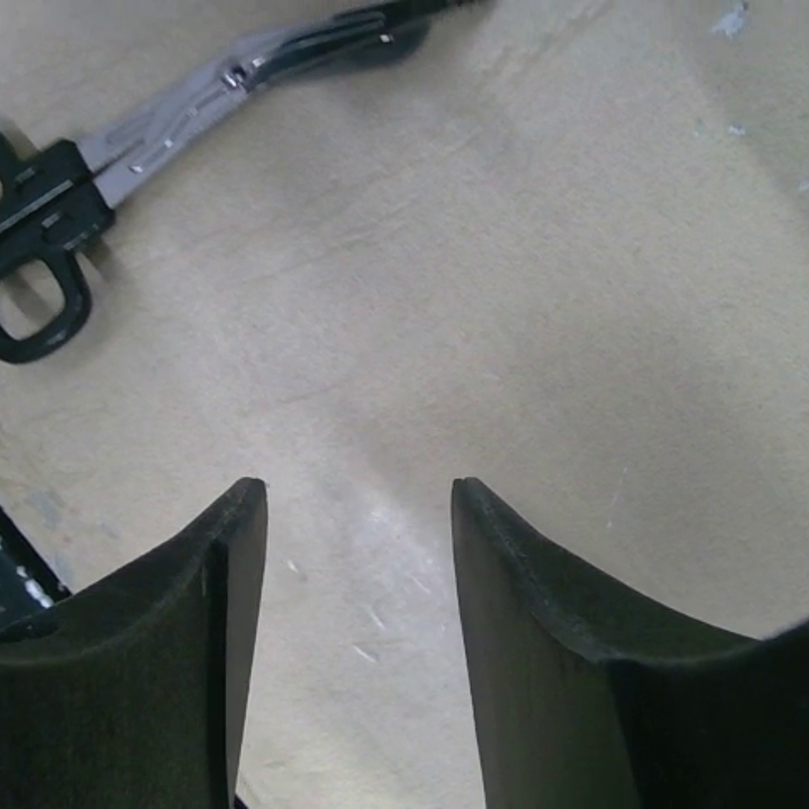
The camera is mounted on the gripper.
With a tolerance of 30 mm, is the gripper pointed at the black-handled metal scissors? (yes/no) Answer: no
Tell me the along-axis distance from the gripper's tips to the black-handled metal scissors. Roughly is fine. Reply in plain English. Answer: Close to 77 mm.
